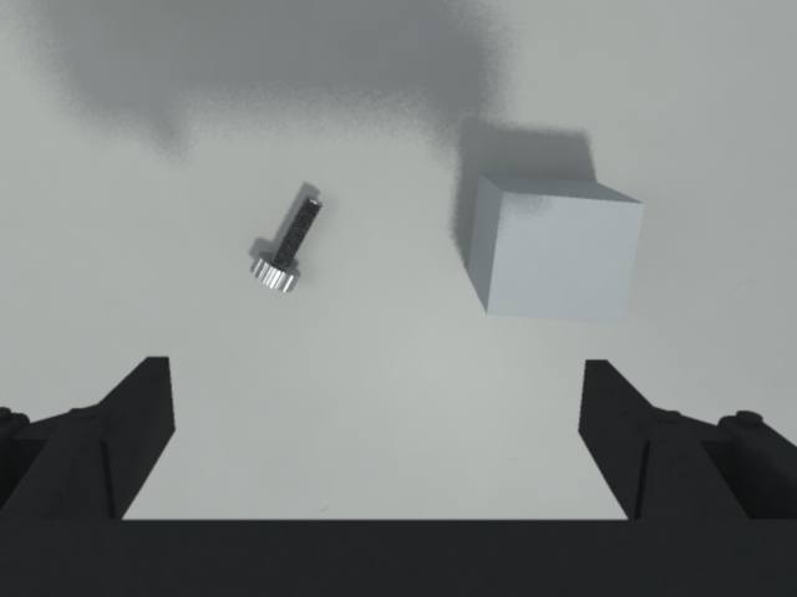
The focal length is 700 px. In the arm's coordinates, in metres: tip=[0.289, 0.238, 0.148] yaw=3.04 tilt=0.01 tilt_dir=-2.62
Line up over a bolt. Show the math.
Bolt: pixel (287, 251)
Going straight down, the gripper lands at: (376, 255)
Gap right in the picture ≈ -0.036 m
Gap up in the picture ≈ 0.004 m
Picture right, in the arm's axes = (cos(yaw), sin(yaw)) = (cos(3.04), sin(3.04)) = (-0.995, 0.101)
Picture up, in the arm's axes = (-sin(yaw), cos(yaw)) = (-0.101, -0.995)
Move = gap right × picture right + gap up × picture up = -0.036 × (-0.995, 0.101) + 0.004 × (-0.101, -0.995) = (0.035, -0.008) m
Goal = tip + move = (0.289, 0.238) + (0.035, -0.008) = (0.324, 0.230) m
Distance to move = √(0.035² + (-0.008)²) = 0.036 m
Already lined up (within 0.02 m)? 0.036 ≥ 0.02, so no
